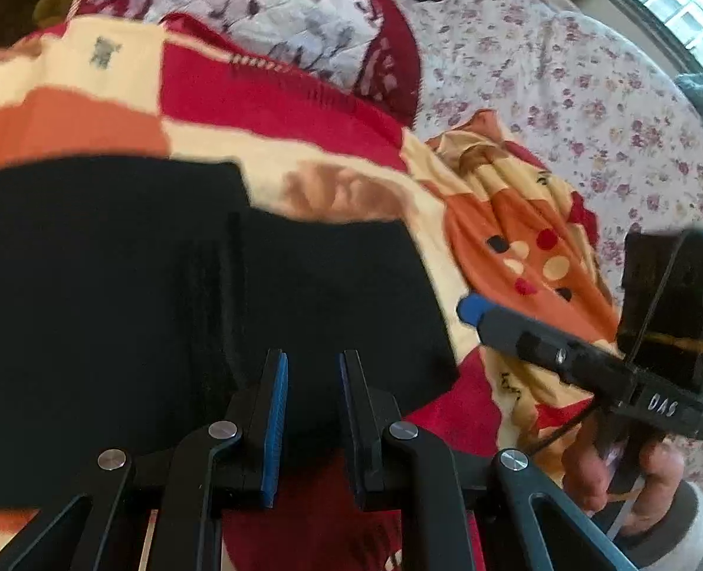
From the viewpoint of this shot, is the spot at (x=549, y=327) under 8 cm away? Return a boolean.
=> False
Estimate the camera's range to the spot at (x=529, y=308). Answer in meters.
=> 0.377 m
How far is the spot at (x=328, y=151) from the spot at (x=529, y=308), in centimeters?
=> 27.6 cm
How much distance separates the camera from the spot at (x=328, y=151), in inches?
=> 13.1 in
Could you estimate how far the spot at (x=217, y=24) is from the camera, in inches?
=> 12.1 in
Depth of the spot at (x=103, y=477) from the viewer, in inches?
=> 2.2 in
